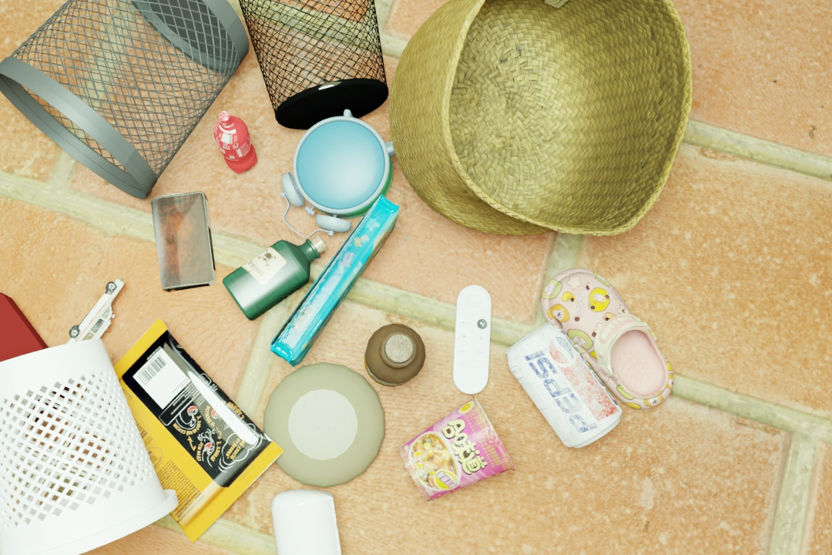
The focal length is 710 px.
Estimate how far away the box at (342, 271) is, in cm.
86.0
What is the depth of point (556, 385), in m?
0.801
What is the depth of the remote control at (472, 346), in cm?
88.5
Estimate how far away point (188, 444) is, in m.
0.836
